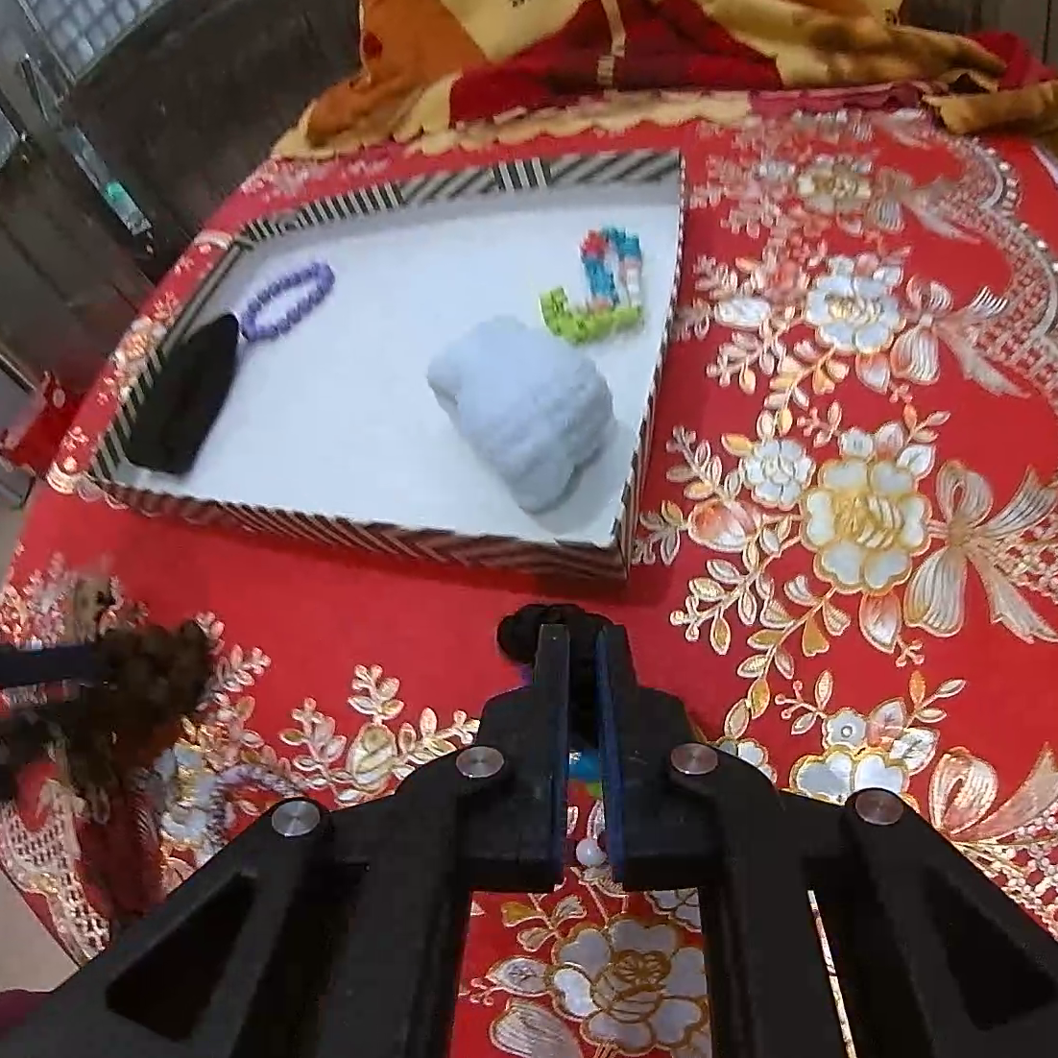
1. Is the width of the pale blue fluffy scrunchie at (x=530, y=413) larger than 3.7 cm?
Yes
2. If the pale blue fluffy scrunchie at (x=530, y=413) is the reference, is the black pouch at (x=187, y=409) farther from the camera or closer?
Farther
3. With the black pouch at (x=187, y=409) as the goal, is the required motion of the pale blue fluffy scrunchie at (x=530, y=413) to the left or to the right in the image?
Left
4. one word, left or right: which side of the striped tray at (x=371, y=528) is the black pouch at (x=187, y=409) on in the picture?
Left
